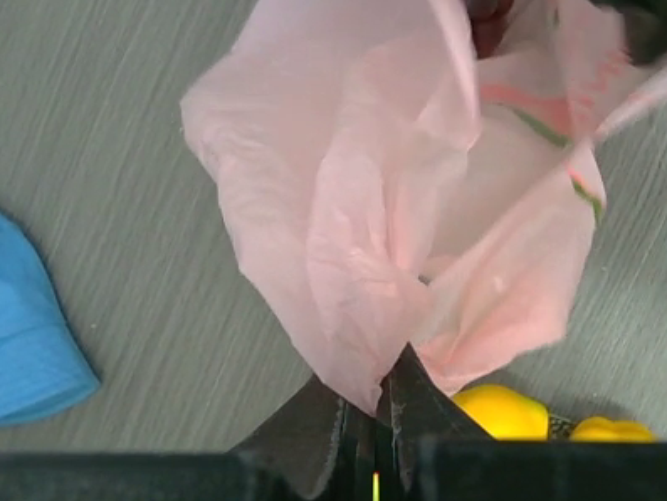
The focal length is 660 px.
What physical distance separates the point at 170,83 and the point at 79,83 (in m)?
0.075

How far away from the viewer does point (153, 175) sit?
0.482 m

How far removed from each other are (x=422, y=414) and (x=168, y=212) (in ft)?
1.340

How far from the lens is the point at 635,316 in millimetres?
381

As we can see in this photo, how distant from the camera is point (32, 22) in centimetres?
52.1

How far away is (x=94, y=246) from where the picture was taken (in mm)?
493

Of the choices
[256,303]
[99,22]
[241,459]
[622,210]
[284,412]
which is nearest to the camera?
[241,459]

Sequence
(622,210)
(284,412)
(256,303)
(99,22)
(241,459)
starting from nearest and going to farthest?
(241,459)
(284,412)
(622,210)
(256,303)
(99,22)

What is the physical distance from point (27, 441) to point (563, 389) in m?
0.384

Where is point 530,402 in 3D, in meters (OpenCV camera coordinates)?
(0.105, 0.081, 0.344)

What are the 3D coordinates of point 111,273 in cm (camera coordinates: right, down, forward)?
(-15.8, 1.6, 48.7)

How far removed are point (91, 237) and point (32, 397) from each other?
11.8cm

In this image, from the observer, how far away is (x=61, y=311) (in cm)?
49.7

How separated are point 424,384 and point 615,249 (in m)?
0.323

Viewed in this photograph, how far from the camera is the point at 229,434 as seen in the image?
1.486 feet

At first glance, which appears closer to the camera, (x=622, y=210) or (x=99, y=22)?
(x=622, y=210)

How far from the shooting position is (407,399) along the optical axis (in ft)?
0.322

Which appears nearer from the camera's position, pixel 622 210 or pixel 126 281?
pixel 622 210

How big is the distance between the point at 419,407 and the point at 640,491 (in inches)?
2.50

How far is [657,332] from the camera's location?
1.236ft

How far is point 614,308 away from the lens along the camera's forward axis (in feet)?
1.263

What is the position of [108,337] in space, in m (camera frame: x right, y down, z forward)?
(-0.160, 0.062, 0.485)
